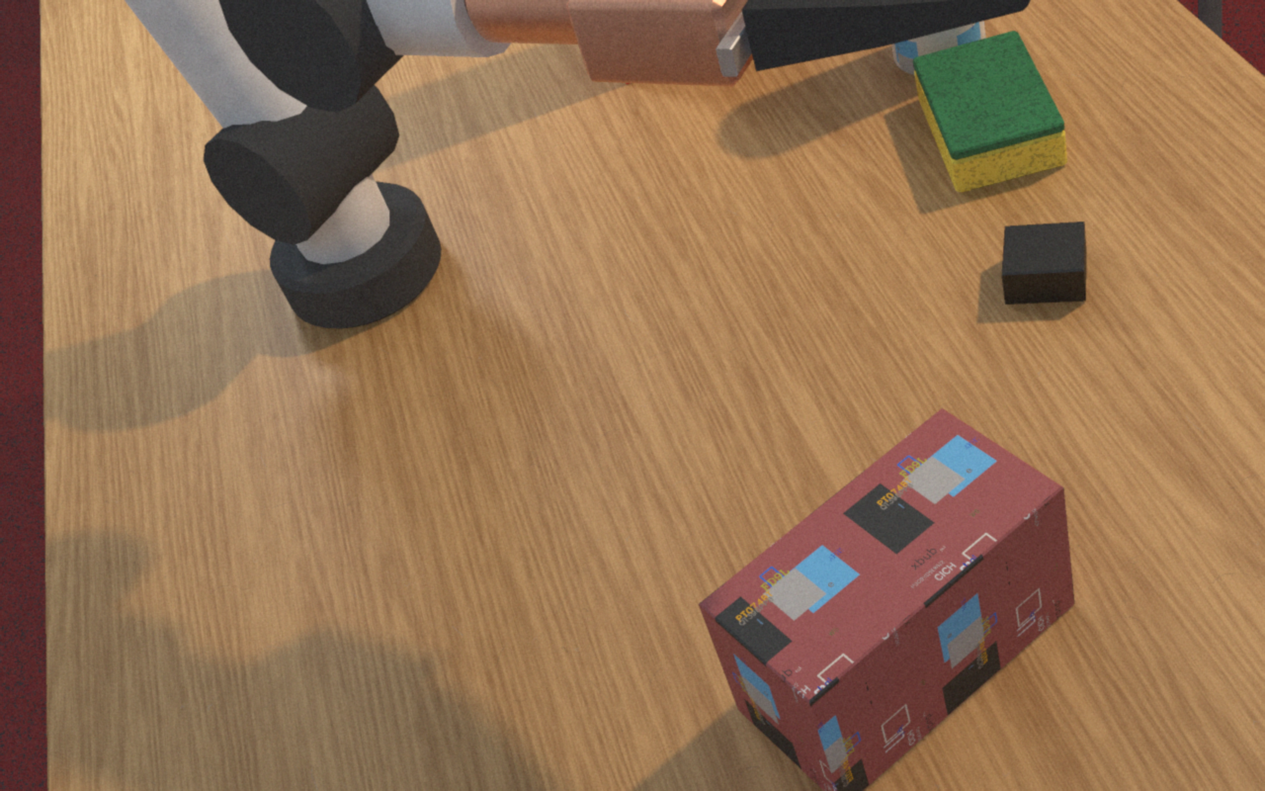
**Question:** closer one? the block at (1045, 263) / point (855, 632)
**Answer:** point (855, 632)

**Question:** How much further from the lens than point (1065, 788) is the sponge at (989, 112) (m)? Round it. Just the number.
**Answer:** 0.24

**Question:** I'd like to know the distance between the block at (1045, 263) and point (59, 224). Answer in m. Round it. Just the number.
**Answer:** 0.64

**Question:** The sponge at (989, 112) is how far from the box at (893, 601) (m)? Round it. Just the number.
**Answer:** 0.35

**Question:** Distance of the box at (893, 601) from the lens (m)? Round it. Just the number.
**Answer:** 0.57

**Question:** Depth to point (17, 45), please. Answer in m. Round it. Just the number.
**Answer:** 2.93

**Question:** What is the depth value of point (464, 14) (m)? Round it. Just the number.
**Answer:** 0.60

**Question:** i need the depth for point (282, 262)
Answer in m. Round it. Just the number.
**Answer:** 0.88

